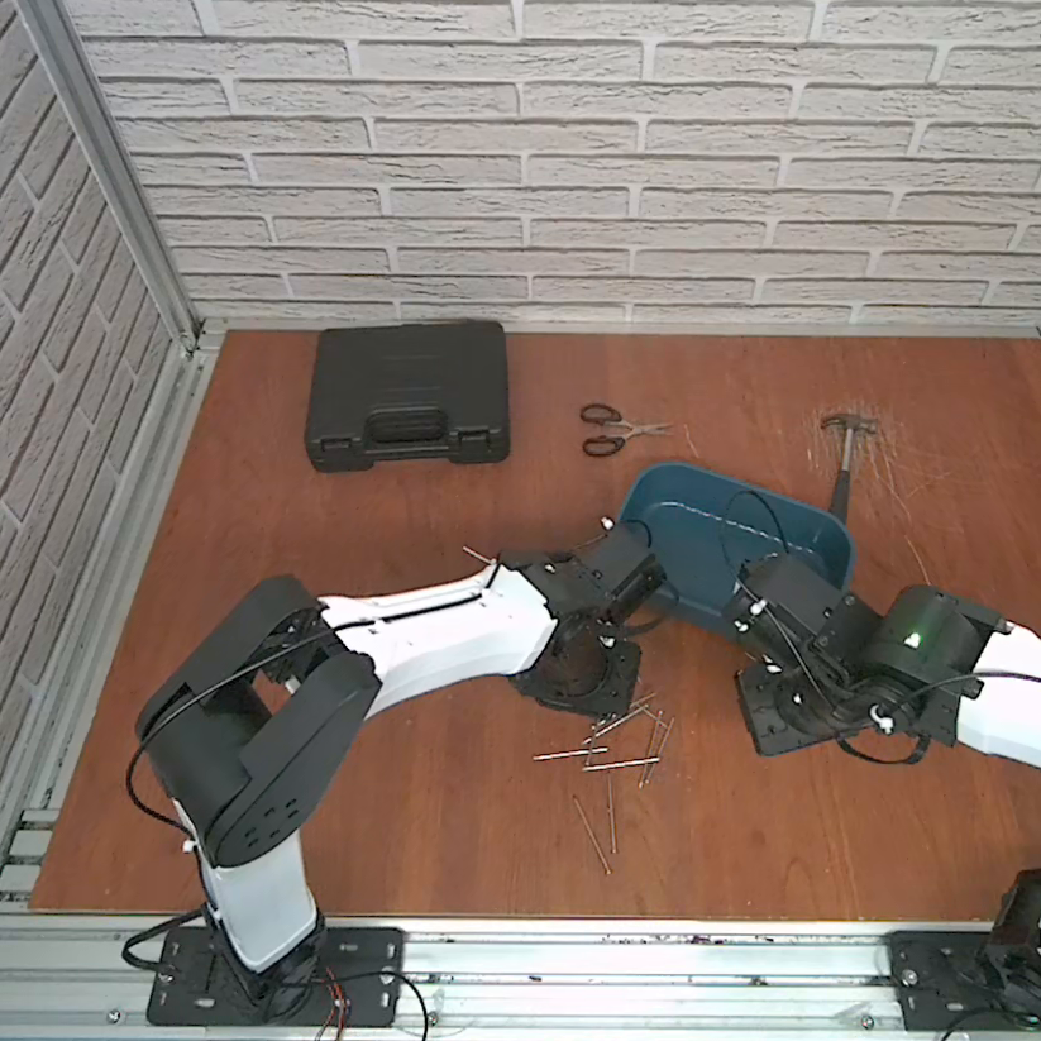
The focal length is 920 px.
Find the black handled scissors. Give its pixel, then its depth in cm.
(600, 444), 111.1 cm
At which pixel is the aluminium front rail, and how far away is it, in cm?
(583, 989), 76.8 cm
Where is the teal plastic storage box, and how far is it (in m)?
(707, 529), 1.041 m
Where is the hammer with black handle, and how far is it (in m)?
(851, 426), 1.122 m
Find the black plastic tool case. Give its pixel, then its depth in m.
(382, 391), 1.105 m
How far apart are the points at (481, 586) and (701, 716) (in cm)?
38.3
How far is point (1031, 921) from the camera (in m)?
0.66
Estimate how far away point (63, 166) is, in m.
0.98
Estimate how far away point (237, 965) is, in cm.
61.5
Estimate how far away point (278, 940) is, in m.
0.62
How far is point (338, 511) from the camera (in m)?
1.05
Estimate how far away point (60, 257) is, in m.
0.98
